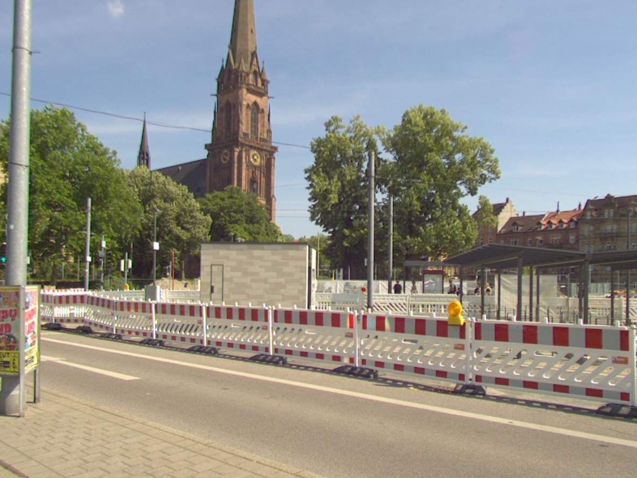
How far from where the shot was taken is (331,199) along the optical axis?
55.3m

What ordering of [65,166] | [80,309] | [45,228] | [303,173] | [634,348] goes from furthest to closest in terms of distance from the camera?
[303,173] > [65,166] > [45,228] > [80,309] > [634,348]

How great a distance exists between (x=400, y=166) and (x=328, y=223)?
32.6 ft

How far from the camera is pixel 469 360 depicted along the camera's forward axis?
10.7 m

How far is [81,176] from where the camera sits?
58860 mm

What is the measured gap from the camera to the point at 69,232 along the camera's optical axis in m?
57.9

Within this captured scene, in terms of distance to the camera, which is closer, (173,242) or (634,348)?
(634,348)

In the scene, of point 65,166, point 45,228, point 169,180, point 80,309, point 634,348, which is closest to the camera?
point 634,348

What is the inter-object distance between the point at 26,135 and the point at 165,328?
16.2m

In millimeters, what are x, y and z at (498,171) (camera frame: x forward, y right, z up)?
(56912, 19025, 6871)

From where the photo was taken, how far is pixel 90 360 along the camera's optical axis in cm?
1020

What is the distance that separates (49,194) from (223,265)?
149 feet

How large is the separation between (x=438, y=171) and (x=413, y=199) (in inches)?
349

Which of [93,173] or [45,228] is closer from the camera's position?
[45,228]

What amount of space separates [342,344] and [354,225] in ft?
138

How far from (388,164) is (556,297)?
4547 cm

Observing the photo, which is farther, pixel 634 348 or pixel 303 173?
pixel 303 173

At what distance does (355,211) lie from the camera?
6815cm

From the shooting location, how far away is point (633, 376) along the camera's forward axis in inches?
358

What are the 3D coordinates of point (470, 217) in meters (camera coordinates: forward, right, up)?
(58.30, 16.52, 2.30)

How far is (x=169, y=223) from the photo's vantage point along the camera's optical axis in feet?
223

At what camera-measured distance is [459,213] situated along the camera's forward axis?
189 feet

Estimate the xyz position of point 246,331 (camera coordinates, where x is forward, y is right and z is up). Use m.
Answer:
(17.92, -2.43, -3.03)
